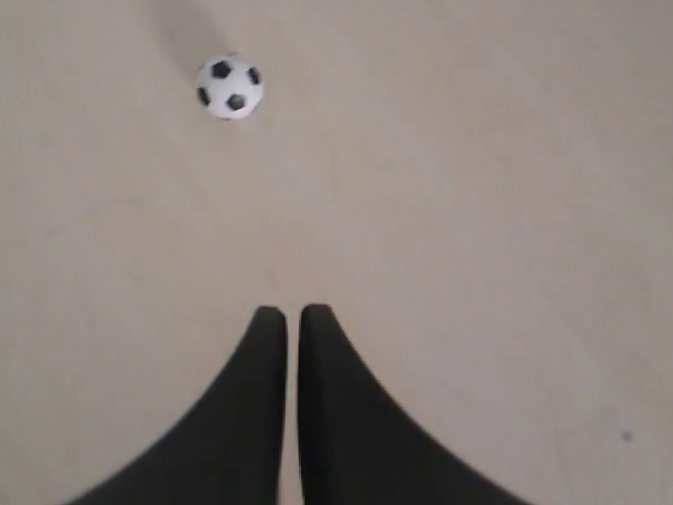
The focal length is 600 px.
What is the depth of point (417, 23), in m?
0.34
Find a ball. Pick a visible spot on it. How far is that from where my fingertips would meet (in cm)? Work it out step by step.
Where the fingertips would meet: at (294, 349), depth ≈ 12.0 cm
Ball: at (229, 84), depth ≈ 29.9 cm
Forward = object depth − fingertip depth = 29.9 − 12.0 = 17.9 cm
Right of the fingertips ≈ -3.3 cm
Down from the fingertips ≈ -8.4 cm
Total distance = √(forward² + right² + down²) = √(17.9² + (-3.3)² + (-8.4)²) = 20.0 cm
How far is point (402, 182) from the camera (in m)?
0.32
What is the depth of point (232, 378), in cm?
8.7
